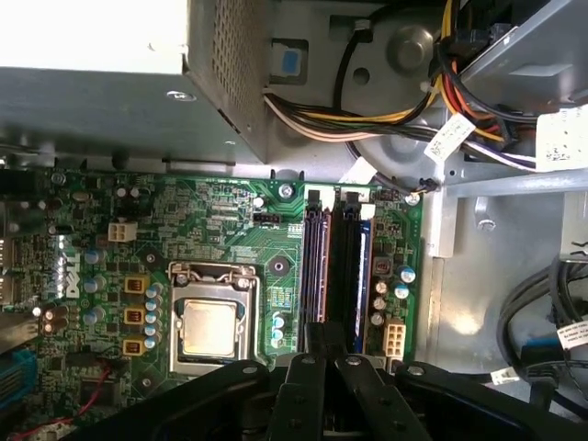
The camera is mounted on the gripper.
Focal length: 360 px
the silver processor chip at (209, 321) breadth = 3 cm
